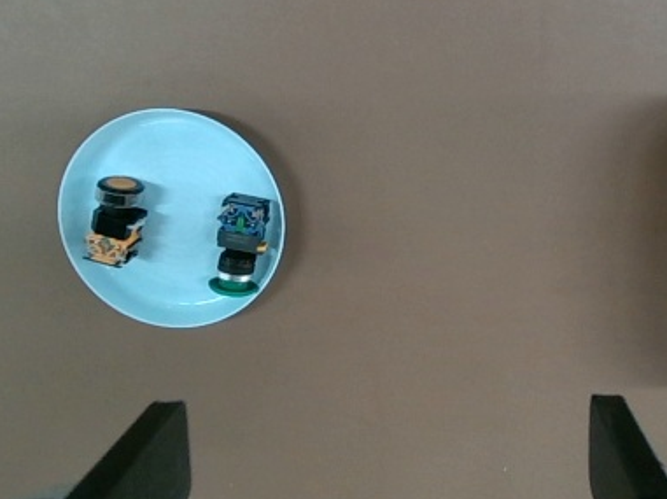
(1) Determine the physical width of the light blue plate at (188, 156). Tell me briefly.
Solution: That'd be about 18.5 centimetres.
